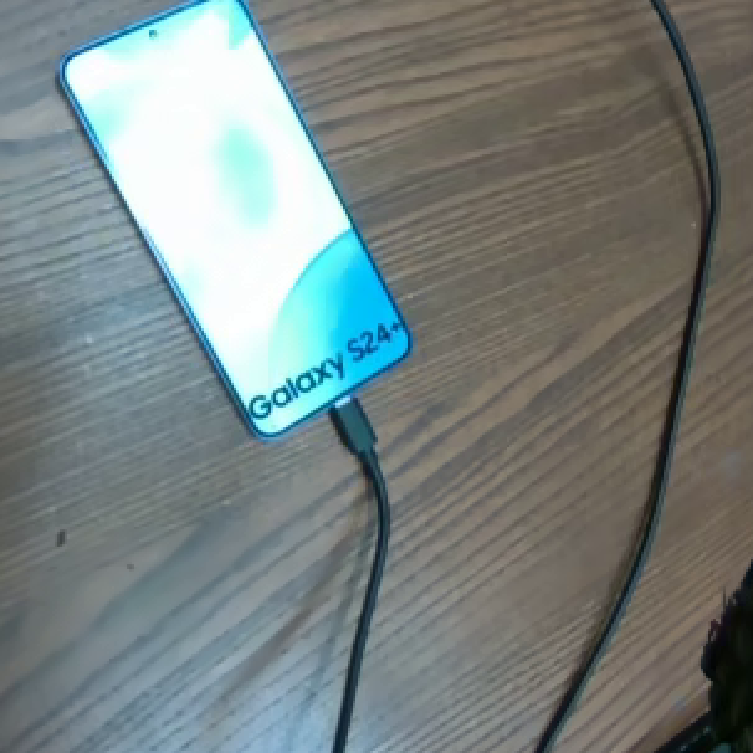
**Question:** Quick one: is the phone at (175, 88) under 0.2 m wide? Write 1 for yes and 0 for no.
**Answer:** 1

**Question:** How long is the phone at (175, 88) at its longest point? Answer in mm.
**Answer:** 156 mm.

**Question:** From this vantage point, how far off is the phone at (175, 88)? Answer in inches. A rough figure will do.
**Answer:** Estimated at 12 in.

